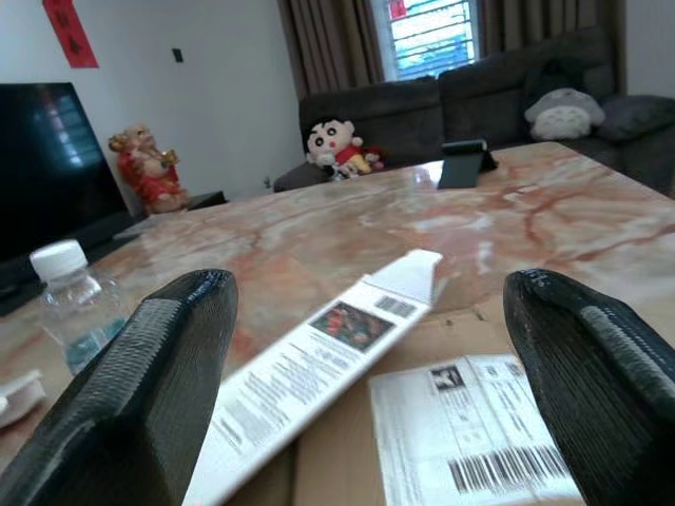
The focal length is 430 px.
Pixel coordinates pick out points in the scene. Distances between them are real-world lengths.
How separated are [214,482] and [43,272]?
0.18 meters

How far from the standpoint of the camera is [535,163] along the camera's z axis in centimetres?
67.9

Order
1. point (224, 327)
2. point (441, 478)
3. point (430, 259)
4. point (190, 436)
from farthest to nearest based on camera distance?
point (430, 259) → point (441, 478) → point (224, 327) → point (190, 436)

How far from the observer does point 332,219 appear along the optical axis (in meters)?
0.65

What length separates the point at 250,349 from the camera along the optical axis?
1.171 ft

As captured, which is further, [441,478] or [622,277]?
[622,277]

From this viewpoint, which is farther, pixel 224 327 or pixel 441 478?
pixel 441 478

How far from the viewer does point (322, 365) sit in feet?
0.76

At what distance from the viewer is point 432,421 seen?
0.732 ft

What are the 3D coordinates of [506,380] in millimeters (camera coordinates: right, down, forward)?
(93, 72, 241)

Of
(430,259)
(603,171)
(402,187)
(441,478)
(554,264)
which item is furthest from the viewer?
(402,187)

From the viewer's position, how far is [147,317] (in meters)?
0.07

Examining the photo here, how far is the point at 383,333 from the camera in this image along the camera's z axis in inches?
9.47

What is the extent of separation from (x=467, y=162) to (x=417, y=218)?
16.7cm

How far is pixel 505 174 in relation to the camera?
66.4 cm

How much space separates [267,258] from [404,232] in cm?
18.1

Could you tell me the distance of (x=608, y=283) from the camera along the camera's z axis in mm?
326

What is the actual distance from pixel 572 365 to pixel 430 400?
176 mm

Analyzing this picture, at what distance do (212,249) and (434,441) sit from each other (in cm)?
52.6

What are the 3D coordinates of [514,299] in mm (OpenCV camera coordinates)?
(39, 11, 98)

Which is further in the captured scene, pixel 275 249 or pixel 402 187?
pixel 402 187

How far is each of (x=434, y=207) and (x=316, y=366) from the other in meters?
0.41

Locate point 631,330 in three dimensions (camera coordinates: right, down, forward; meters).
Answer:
(0.045, 0.012, 0.066)
